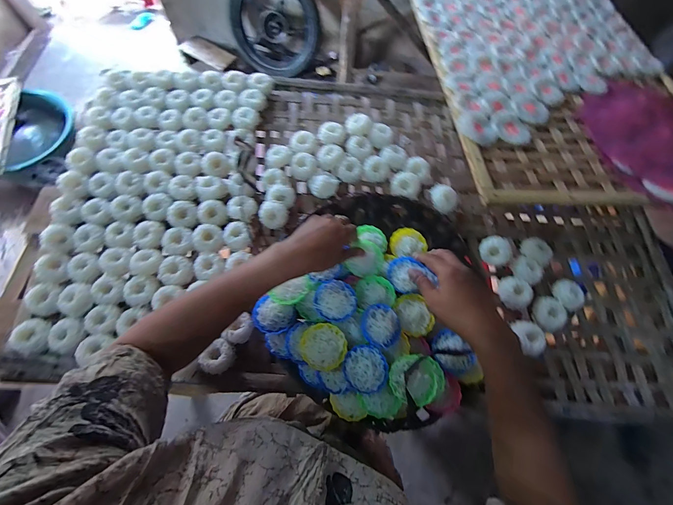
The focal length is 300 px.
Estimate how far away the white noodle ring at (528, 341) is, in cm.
48.8
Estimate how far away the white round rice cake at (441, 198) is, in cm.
56.6
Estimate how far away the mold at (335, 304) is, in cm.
43.5
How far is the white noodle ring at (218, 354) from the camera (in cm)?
45.3
